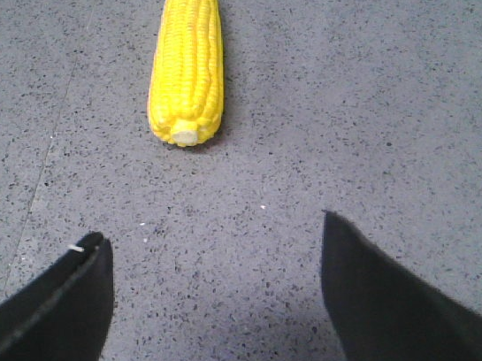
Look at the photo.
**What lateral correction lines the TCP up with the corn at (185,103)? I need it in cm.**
The TCP must translate sideways to align with the corn at (185,103), by 2.1 centimeters left.

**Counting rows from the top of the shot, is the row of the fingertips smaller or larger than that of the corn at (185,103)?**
The row number is larger for the fingertips.

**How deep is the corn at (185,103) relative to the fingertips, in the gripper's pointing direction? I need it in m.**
The approach depth from the fingertips to the corn at (185,103) is about 0.165 meters.

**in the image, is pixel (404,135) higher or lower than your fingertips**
Pixel (404,135) is higher in the image.

